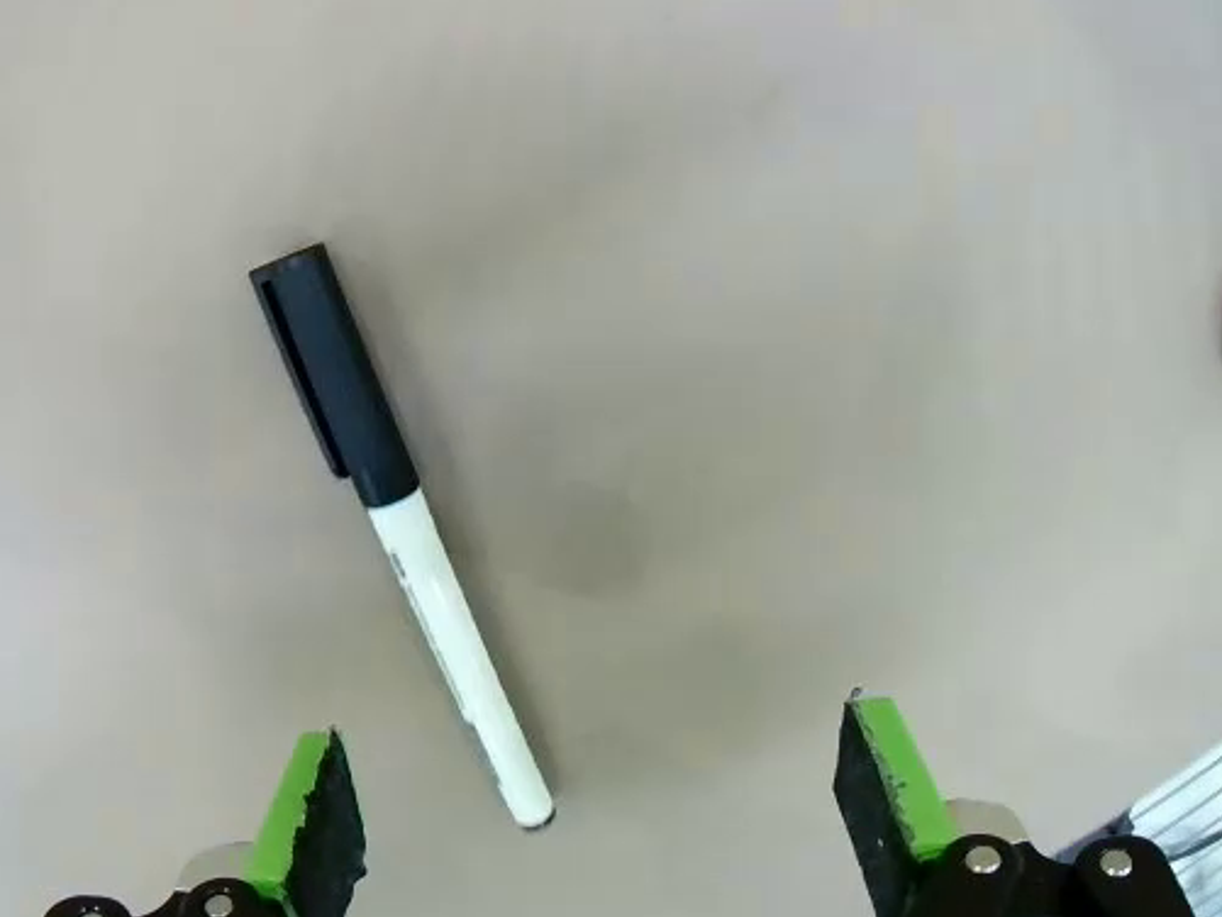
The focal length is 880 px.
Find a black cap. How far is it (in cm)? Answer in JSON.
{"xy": [330, 369], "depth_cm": 16.0}
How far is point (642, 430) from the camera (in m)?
0.17
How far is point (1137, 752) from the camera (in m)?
0.21
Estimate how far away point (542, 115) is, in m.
0.15
